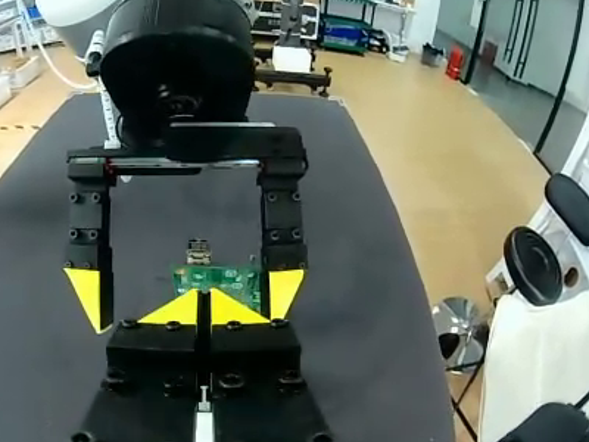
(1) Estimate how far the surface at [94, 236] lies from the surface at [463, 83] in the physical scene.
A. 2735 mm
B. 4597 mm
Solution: B
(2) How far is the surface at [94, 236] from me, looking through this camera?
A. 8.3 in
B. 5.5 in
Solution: B
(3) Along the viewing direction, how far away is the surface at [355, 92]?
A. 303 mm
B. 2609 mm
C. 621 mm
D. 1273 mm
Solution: B
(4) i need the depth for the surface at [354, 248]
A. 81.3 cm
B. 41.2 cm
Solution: B
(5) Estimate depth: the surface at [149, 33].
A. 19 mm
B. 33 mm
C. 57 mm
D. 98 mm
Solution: D
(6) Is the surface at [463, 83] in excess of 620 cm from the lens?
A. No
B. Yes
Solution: A
